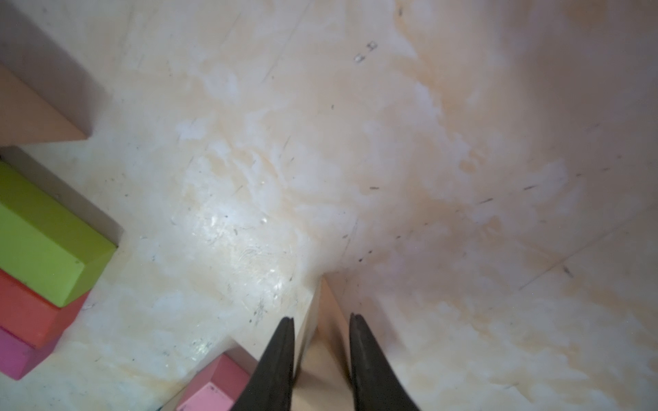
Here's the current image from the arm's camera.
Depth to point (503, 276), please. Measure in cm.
around 10.6 cm
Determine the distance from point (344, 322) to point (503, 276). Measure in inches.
around 3.0 in
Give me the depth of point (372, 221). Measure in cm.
around 10.1 cm
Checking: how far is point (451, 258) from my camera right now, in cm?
around 10.4 cm
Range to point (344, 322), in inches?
around 4.3 in
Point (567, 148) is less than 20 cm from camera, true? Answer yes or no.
yes
